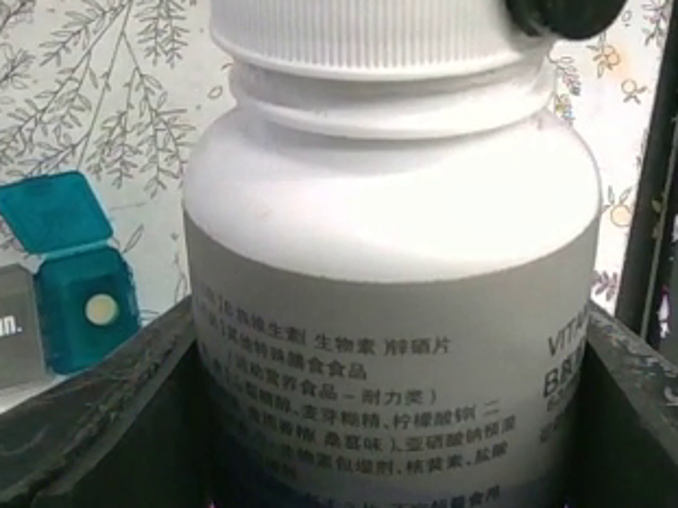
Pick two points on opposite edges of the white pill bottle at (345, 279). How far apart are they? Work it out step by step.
Physical size ≈ 4.5 cm
Edges: (190, 279), (589, 279)
Apparent size = 589 − 190 = 399 px
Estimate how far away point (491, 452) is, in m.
0.105
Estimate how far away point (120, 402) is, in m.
0.097
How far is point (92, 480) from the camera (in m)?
0.082
